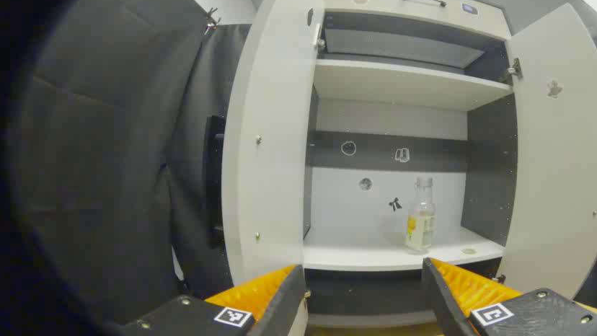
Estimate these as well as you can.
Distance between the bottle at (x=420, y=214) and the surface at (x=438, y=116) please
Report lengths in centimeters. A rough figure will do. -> 40cm
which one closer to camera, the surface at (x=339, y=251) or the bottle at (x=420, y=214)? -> the bottle at (x=420, y=214)
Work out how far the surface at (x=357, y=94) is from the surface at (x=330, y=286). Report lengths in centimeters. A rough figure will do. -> 68cm
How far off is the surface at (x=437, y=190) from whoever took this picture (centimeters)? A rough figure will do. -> 63cm
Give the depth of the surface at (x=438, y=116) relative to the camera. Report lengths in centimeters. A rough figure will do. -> 62cm
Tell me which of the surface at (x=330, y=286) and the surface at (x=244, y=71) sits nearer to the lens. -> the surface at (x=244, y=71)
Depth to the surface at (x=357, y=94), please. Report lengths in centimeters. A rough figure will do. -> 62cm
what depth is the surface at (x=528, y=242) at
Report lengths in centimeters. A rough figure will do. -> 27cm
